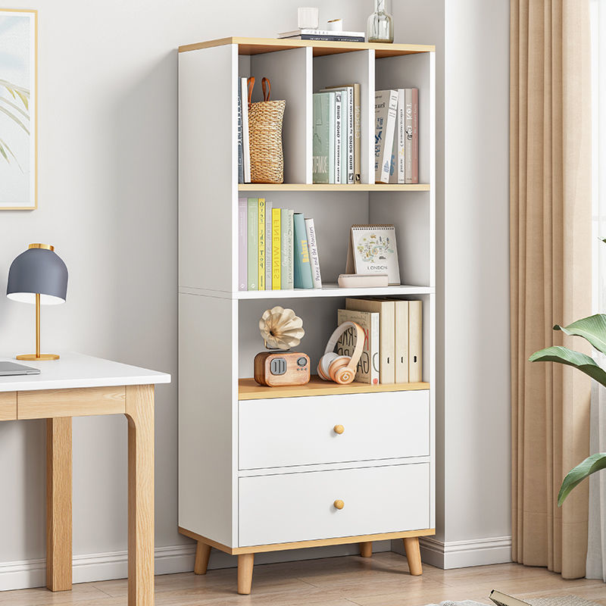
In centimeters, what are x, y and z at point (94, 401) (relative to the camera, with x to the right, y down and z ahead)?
(-55, 26, 464)

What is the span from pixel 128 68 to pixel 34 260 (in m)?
0.92

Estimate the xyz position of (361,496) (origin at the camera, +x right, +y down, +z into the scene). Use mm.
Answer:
(190, 627, 5723)

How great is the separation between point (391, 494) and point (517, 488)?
622 mm

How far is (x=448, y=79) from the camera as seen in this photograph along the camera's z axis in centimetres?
601

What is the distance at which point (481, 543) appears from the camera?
620 centimetres

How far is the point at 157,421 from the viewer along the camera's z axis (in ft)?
19.5

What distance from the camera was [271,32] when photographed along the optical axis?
612cm

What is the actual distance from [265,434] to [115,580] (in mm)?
780

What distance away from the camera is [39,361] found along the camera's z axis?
17.2 feet

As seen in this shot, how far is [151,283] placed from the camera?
19.4 feet

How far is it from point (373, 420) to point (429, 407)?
24 cm

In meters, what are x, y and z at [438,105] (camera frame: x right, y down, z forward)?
(0.47, -0.68, 6.05)

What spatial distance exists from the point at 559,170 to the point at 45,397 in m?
2.14

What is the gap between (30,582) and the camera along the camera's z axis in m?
5.65

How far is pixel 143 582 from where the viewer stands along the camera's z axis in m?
4.78

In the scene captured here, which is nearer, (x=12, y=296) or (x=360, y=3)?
(x=12, y=296)

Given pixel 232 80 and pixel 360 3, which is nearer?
pixel 232 80

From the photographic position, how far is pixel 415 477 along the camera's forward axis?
19.2 feet

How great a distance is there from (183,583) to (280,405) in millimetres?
726
